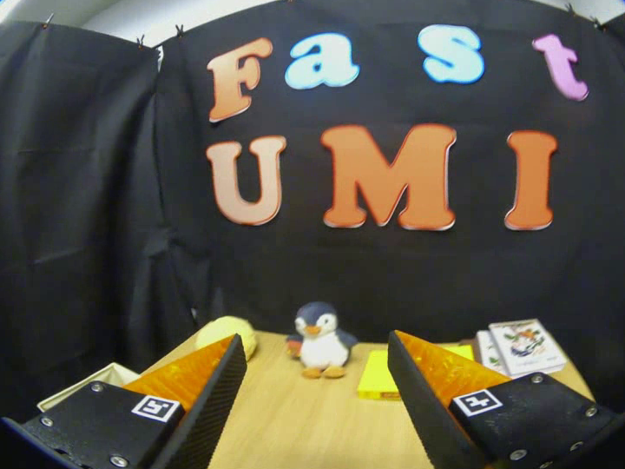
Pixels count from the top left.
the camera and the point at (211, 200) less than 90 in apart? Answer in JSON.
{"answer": true}
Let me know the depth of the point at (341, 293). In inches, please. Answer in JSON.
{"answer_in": 33.8}
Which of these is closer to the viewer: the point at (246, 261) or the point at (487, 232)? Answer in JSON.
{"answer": "point at (487, 232)"}
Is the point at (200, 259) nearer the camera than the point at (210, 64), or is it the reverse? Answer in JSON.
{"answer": "point at (210, 64)"}
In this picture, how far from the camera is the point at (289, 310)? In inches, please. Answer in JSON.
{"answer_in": 38.1}
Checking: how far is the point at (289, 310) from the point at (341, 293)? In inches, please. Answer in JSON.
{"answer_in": 8.9}
